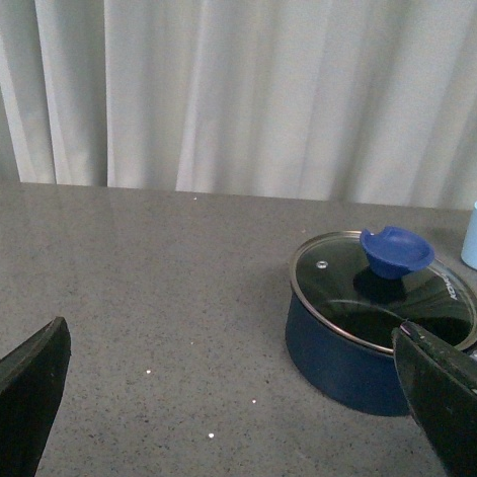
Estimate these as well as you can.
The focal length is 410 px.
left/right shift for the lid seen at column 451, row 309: right by 22.2 centimetres
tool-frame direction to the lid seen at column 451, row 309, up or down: down
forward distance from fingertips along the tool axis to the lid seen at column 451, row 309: 20.2 centimetres
